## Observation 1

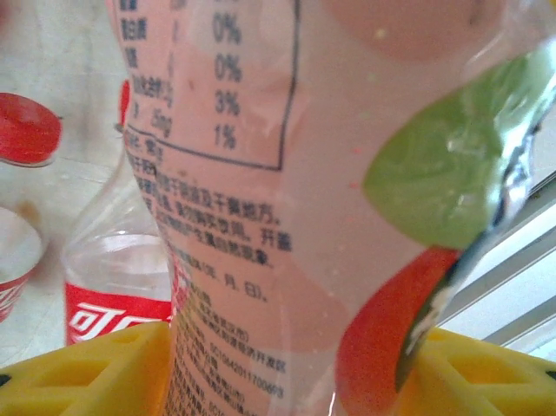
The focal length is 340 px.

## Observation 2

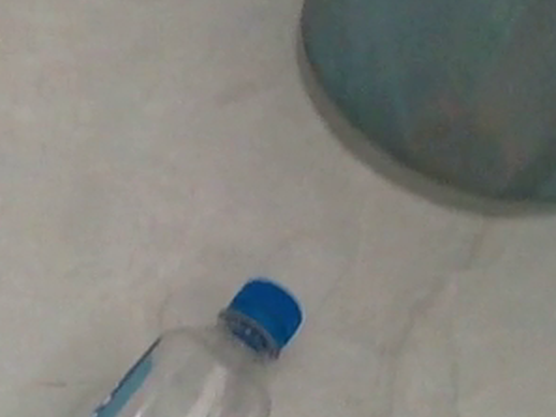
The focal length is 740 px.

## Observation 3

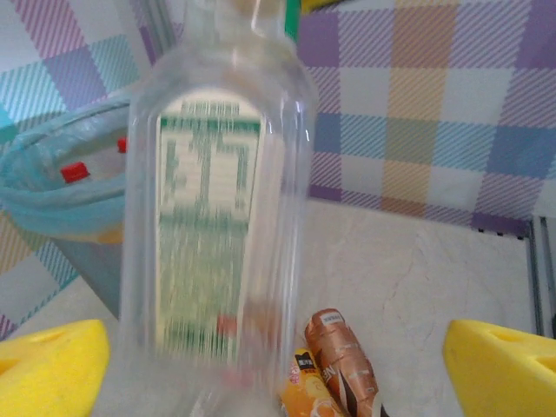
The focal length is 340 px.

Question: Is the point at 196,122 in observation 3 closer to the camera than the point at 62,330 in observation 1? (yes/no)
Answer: Yes

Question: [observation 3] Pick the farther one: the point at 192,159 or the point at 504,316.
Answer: The point at 504,316

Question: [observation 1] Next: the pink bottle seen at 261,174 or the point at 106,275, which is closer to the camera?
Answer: The pink bottle seen at 261,174

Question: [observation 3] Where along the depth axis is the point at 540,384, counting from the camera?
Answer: 6.2 centimetres

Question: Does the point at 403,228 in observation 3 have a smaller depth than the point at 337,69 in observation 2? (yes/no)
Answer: No

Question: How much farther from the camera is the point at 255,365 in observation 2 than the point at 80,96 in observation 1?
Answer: 16.4 centimetres

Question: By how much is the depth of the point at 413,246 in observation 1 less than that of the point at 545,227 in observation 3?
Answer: 52.8 centimetres

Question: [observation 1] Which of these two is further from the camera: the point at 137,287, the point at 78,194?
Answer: The point at 78,194

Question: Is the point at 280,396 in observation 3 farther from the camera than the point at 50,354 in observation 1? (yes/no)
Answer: Yes

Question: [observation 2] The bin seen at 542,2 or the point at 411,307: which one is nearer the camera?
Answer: The bin seen at 542,2

